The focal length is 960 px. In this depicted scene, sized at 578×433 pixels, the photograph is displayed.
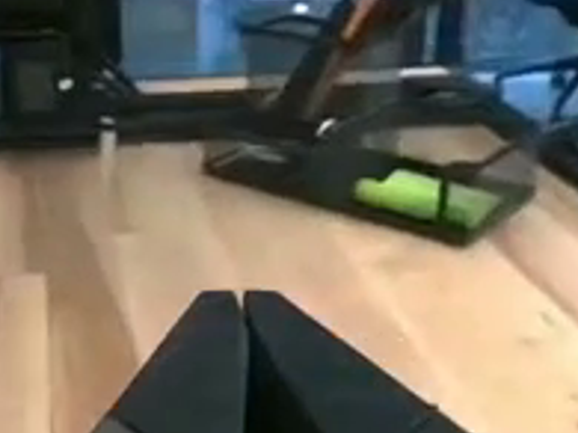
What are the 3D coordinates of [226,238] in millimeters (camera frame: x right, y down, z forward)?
(-40, 13, 584)

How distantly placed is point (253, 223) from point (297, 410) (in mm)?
526

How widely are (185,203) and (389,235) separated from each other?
0.14m

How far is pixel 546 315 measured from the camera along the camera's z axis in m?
0.52

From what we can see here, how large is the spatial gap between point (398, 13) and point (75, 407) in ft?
1.08

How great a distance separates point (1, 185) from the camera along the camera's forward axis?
65.2cm

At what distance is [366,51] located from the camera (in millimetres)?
630

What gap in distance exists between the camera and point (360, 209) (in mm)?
621

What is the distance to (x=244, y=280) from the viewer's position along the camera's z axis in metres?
0.54

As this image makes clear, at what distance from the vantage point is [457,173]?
0.62m

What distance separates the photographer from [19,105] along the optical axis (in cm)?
71.5

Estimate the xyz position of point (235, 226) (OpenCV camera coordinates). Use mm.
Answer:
(-36, 6, 603)

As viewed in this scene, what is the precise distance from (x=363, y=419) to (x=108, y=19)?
0.68 meters

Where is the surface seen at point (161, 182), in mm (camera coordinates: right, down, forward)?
(-91, -24, 669)

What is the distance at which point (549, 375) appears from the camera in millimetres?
461

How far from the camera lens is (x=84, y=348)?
1.511 feet

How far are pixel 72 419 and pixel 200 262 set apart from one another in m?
0.16
